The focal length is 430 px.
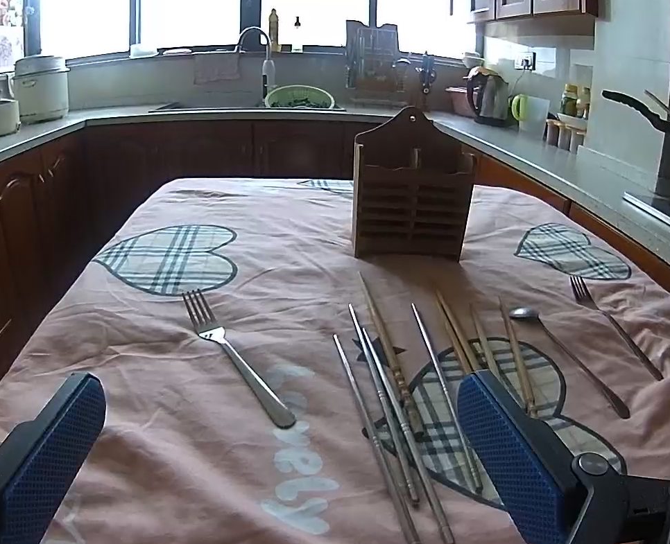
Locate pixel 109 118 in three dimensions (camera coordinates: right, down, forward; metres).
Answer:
(-0.952, -0.655, 1.572)

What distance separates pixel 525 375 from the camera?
348 millimetres

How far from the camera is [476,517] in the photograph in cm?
22.8

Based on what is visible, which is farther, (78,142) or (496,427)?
(78,142)

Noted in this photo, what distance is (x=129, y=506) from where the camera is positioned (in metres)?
0.214

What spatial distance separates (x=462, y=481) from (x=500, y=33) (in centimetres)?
271.1

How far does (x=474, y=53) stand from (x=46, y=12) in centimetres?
289.1

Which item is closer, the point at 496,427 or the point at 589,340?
the point at 496,427

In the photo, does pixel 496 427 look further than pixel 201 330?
No

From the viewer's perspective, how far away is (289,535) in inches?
8.41

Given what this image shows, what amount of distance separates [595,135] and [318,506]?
1407 mm

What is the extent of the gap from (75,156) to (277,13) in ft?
4.486

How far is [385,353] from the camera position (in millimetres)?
379

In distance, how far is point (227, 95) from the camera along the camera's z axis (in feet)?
7.248

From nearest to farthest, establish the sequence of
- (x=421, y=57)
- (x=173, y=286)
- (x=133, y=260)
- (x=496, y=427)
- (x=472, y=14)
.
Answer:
(x=496, y=427), (x=173, y=286), (x=133, y=260), (x=472, y=14), (x=421, y=57)

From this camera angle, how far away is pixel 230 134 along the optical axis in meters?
1.679

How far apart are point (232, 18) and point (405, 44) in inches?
43.04

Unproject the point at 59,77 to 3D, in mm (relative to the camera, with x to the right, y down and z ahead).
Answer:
(-1288, -927, 1588)

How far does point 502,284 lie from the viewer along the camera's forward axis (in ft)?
1.663

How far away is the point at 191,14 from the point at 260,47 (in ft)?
1.794

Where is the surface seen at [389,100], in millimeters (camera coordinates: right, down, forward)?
(312, -917, 2191)

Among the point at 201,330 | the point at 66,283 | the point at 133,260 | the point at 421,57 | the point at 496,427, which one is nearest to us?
the point at 496,427

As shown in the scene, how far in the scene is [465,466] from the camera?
0.267 metres
